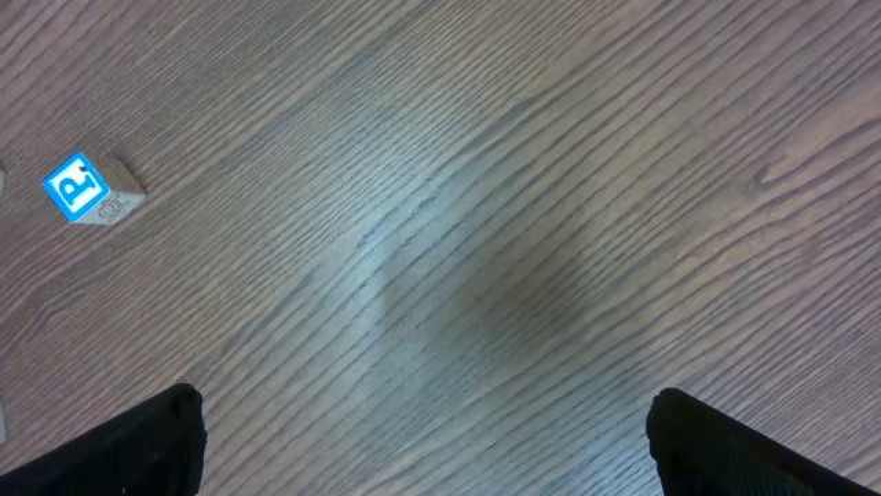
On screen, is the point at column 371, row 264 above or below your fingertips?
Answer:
Above
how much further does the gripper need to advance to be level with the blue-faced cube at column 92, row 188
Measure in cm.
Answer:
About 16.7cm
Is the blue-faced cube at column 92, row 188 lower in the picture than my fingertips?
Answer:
No
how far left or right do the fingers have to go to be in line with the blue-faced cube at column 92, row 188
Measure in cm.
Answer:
19.4cm left
